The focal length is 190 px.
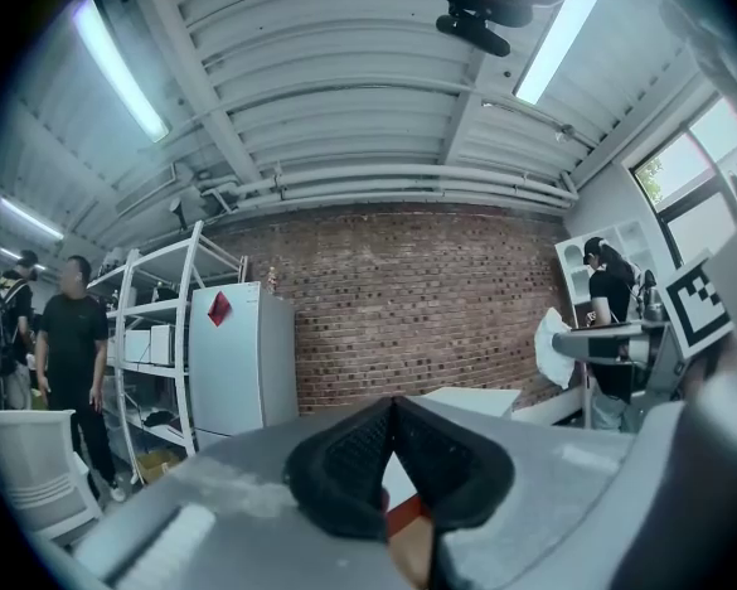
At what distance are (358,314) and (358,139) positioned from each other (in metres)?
1.54

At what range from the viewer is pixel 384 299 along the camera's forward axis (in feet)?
5.01

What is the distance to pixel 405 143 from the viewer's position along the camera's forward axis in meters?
1.45

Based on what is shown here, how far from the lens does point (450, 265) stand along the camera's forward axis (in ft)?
5.19

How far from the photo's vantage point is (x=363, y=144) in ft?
4.81

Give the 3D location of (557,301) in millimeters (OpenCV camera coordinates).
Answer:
(1959, 67, 1446)

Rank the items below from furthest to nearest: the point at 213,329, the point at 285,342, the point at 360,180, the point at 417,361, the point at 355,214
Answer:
1. the point at 355,214
2. the point at 360,180
3. the point at 417,361
4. the point at 285,342
5. the point at 213,329

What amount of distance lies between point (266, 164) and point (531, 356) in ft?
10.19

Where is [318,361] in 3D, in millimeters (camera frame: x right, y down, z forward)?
(-398, 516, 1425)

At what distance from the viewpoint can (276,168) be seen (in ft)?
4.43

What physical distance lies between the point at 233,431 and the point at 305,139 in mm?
2164

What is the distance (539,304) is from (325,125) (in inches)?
100.11

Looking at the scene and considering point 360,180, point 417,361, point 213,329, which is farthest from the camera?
point 360,180

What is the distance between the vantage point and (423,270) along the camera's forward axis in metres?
1.58

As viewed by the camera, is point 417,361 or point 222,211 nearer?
point 417,361

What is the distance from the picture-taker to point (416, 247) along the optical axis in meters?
1.63

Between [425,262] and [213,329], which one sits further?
[425,262]

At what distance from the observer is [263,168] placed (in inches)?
62.46

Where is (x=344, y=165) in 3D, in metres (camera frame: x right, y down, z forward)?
(-0.254, -1.286, 1.687)

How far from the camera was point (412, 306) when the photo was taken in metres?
1.50

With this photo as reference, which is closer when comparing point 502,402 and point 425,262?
point 502,402

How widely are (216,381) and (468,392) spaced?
1526 millimetres

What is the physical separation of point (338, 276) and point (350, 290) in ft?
0.54
